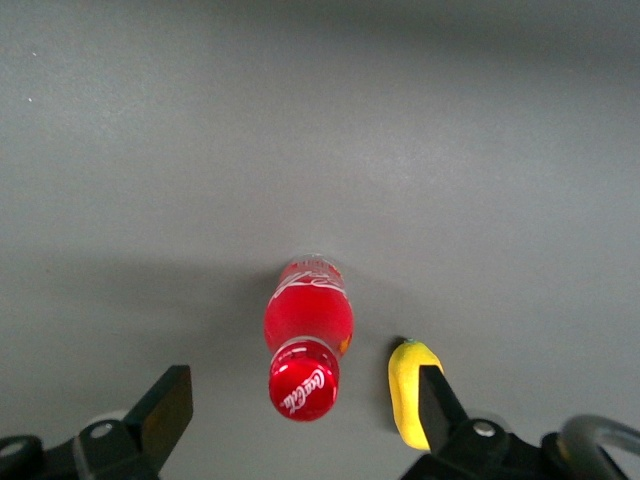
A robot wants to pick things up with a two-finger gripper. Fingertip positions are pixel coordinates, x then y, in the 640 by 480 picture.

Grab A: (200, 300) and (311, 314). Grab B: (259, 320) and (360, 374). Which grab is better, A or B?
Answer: B

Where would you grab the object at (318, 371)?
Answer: [[250, 357], [359, 359]]

